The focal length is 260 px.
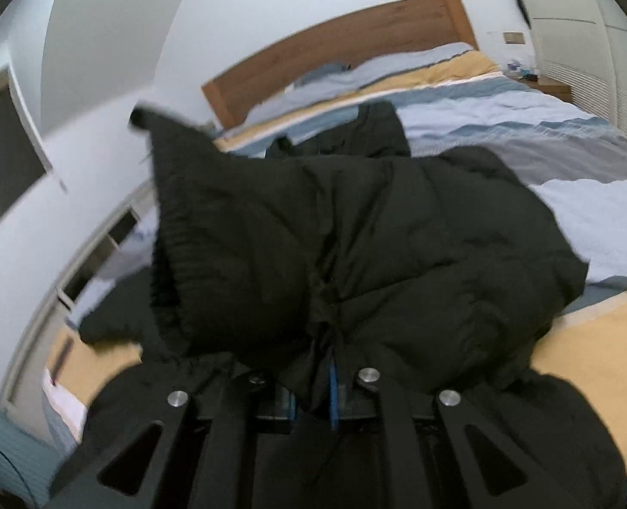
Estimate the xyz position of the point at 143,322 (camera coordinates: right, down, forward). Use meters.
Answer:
(-0.249, 0.099, 0.322)

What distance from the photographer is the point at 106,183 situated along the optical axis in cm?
127.8

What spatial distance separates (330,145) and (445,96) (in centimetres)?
56.7

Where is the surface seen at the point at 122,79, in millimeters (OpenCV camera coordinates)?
(-1359, -1248, 1194)

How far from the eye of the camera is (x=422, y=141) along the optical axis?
459 millimetres

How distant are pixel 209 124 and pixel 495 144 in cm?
200.1

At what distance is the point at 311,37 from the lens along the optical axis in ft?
3.895

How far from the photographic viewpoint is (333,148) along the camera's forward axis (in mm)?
407

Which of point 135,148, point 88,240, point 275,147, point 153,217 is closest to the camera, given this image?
point 275,147

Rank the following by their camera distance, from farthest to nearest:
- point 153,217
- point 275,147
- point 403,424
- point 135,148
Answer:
1. point 135,148
2. point 153,217
3. point 275,147
4. point 403,424

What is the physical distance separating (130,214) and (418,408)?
196.7 cm

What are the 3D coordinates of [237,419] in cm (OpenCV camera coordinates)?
(-2.1, 4.6, 6.1)

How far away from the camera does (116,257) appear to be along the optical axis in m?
0.756

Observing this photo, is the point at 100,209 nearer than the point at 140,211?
Yes

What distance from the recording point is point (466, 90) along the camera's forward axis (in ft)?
2.168

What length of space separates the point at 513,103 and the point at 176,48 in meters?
2.111

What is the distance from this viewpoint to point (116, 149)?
133.1 cm

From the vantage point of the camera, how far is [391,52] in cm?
114.1

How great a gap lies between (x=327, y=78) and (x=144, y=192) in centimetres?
141.9

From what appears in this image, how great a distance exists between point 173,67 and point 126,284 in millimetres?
1944

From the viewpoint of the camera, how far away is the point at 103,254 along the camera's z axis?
4.577 ft

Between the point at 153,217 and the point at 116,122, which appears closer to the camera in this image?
the point at 153,217

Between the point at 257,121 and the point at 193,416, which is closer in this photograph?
the point at 193,416
